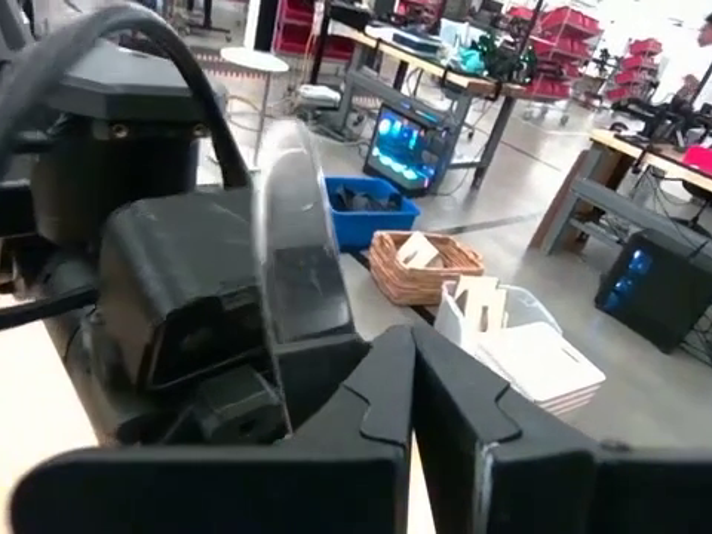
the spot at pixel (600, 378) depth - 162.2 cm
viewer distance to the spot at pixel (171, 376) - 14.2 cm
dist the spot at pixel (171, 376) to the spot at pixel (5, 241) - 12.1 cm
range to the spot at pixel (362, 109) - 423.4 cm
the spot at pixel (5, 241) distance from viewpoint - 20.5 cm
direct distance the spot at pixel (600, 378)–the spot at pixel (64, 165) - 177.7 cm
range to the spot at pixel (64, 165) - 16.1 cm
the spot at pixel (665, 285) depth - 251.6 cm
